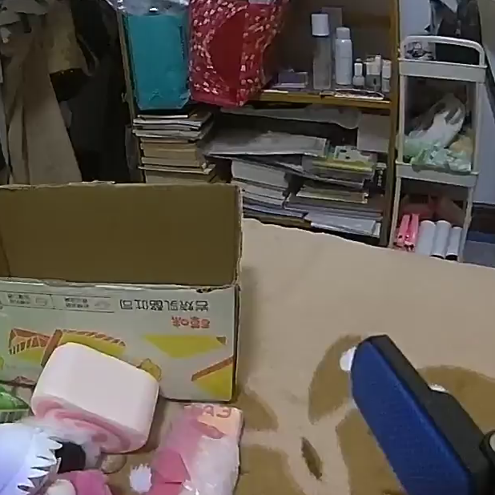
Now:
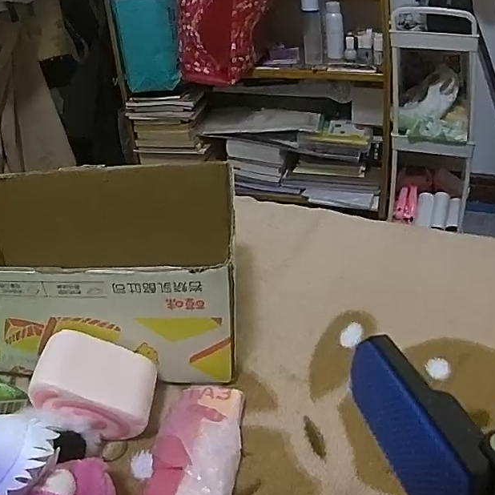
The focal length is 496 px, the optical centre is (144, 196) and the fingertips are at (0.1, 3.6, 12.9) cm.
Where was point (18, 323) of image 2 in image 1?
[24, 334]
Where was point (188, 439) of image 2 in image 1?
[188, 454]
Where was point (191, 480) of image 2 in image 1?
[189, 494]
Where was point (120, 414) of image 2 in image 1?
[121, 428]
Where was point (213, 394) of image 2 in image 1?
[213, 412]
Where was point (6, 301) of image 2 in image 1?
[13, 311]
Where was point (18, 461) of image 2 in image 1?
[20, 469]
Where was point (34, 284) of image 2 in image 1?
[43, 296]
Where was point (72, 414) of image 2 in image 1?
[74, 426]
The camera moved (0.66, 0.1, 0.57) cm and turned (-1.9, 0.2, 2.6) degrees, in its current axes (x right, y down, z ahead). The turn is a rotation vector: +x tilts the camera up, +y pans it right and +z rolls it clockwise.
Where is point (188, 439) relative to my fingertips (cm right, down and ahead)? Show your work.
In image 1: (188, 454)
Lens distortion: too large to triangulate
Depth by eye: about 28.6 cm
Right of the camera: about 2.8 cm
Down from the camera: about 15.4 cm
From the fingertips = (right, down, depth) - fingertips = (2.8, 15.4, 28.6) - (0.1, 3.6, 12.9) = (2.7, 11.8, 15.7) cm
Between the fingers? no
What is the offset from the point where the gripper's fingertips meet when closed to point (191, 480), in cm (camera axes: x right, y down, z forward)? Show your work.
In image 1: (189, 494)
Lens distortion: too large to triangulate
Depth by eye: about 26.0 cm
Right of the camera: about 2.8 cm
Down from the camera: about 16.9 cm
From the fingertips = (right, down, depth) - fingertips = (2.8, 16.9, 26.0) - (0.1, 3.6, 12.9) = (2.7, 13.3, 13.1) cm
Between the fingers? no
